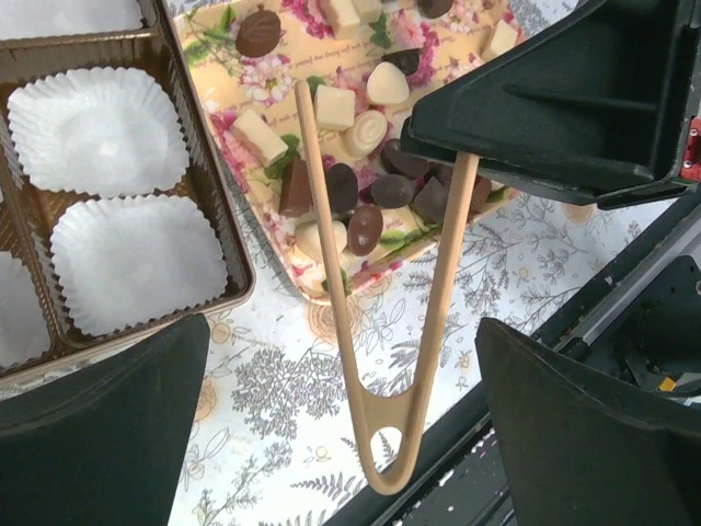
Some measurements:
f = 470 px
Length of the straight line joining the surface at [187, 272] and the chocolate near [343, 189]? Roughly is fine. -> 5 inches.
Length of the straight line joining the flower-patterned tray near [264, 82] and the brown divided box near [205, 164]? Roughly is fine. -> 4 inches.
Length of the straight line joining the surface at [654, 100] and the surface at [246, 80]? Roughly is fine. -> 10 inches.
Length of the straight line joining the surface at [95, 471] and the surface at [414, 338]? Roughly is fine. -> 11 inches.
